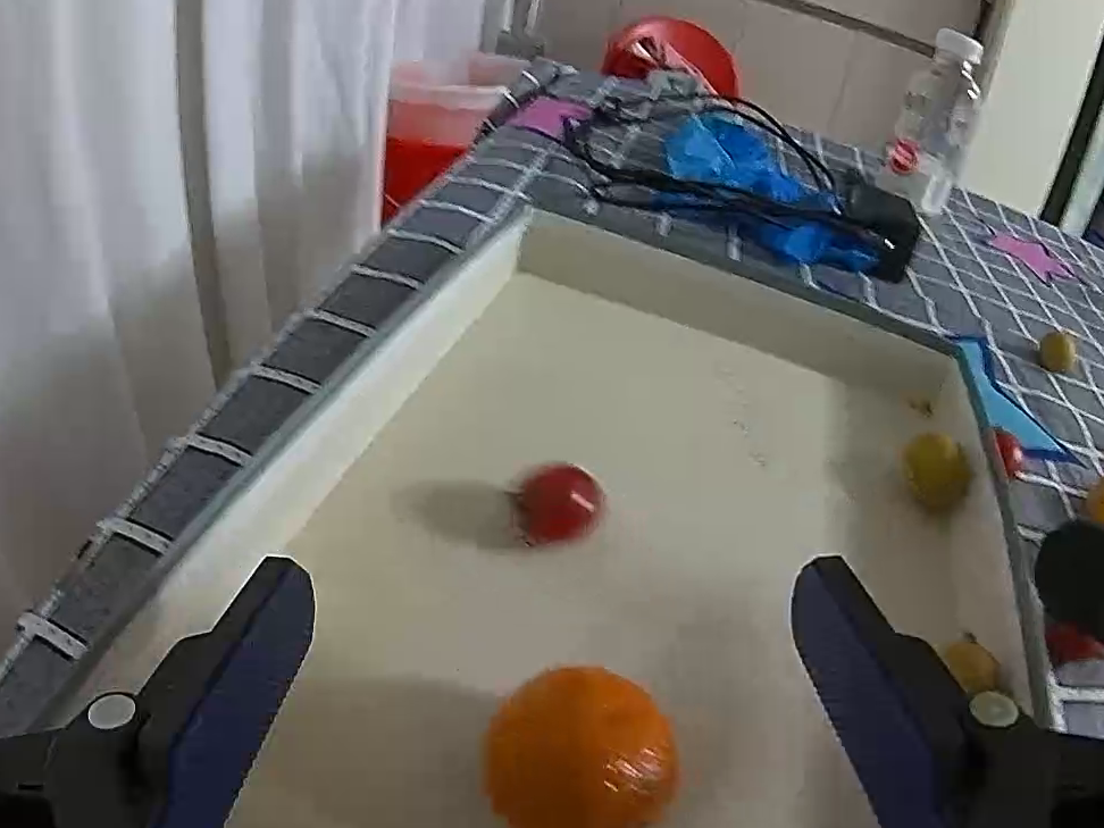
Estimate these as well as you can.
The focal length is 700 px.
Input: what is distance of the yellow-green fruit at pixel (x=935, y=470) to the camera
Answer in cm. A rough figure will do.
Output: 22 centimeters
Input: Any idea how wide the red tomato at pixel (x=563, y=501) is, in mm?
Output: 26 millimeters
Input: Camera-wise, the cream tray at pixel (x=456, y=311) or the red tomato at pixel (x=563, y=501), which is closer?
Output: the red tomato
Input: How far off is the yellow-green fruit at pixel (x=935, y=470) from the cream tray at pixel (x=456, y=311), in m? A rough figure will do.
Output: 0.19 meters
